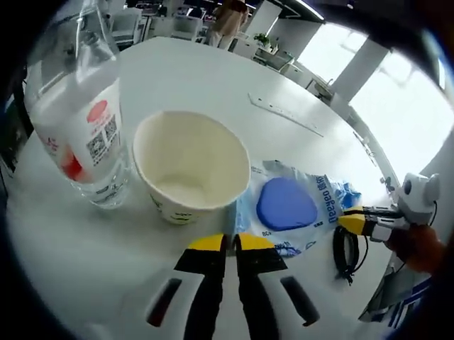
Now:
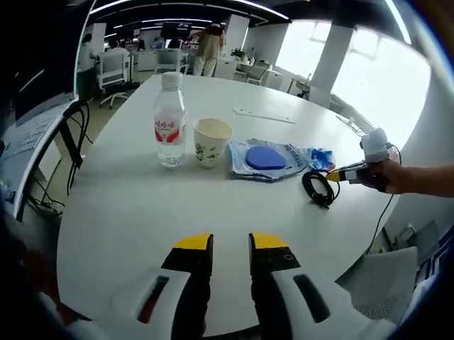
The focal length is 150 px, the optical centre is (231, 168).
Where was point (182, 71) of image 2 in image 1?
[197, 42]
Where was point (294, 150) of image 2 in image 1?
[329, 190]
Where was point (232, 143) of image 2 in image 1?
hidden
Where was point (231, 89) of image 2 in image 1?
[249, 70]
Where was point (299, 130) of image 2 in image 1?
[327, 148]
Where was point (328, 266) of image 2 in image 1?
out of view
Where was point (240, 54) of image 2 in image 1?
[263, 39]
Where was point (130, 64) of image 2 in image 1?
[145, 27]
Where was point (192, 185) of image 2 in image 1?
[139, 262]
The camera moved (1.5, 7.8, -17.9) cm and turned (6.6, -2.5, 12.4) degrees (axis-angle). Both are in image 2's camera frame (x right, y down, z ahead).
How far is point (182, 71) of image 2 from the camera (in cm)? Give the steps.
Match in image 1: (197, 42)
Lens distortion: too large to triangulate
Depth ≈ 219.5 cm
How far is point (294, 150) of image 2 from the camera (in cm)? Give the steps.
Match in image 1: (329, 190)
Lens distortion: too large to triangulate
Depth ≈ 39.5 cm
